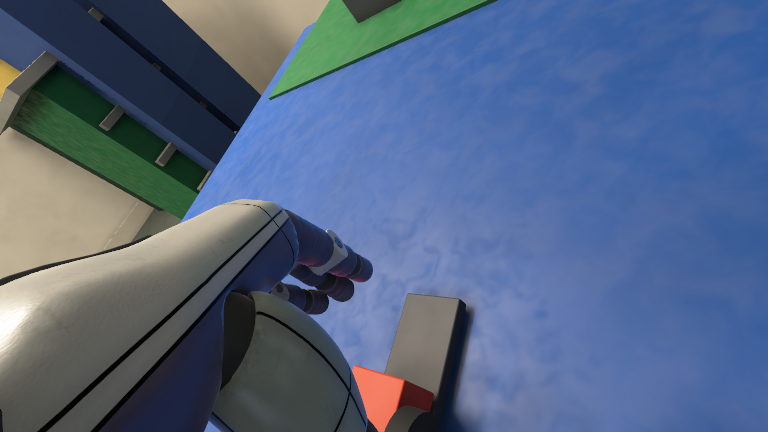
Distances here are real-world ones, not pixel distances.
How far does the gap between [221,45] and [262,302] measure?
319.2cm

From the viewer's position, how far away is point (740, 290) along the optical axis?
275 mm

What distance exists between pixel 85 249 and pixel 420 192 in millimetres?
4725

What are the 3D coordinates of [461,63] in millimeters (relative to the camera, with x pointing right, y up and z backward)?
(143, 280, -666)

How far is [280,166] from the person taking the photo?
877 mm

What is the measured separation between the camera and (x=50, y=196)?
146.45 inches

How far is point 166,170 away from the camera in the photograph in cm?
196.3

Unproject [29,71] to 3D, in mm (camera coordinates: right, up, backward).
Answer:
(-1480, 603, -1513)

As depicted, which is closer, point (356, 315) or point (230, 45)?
point (356, 315)

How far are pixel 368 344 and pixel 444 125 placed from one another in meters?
0.361

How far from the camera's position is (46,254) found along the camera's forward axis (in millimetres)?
3675

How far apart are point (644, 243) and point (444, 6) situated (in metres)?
0.699

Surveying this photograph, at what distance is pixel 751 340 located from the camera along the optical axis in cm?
25.7

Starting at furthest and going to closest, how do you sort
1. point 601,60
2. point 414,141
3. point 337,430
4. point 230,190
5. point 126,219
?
1. point 126,219
2. point 230,190
3. point 414,141
4. point 601,60
5. point 337,430

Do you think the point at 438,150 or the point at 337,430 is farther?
the point at 438,150

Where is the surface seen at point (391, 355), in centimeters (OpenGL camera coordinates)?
(0.8, -15.3, -39.7)

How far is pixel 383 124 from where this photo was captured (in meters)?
0.707

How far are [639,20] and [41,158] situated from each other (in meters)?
4.995

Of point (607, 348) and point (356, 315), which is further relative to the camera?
point (356, 315)

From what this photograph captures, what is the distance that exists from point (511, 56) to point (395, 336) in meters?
0.479

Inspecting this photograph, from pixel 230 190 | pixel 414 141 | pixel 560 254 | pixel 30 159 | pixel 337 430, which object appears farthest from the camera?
pixel 30 159

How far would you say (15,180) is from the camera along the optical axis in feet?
11.579

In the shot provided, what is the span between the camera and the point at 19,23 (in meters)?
1.446
